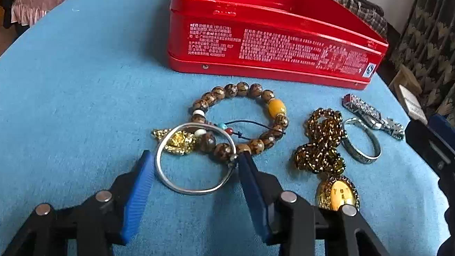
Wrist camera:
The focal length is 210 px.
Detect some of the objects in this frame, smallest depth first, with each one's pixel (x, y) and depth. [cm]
gold ornament: [337, 191], 10.6 cm
brown beaded pendant necklace: [182, 142], 12.8 cm
gold ornament: [182, 142], 12.8 cm
brown beaded pendant necklace: [325, 131], 13.6 cm

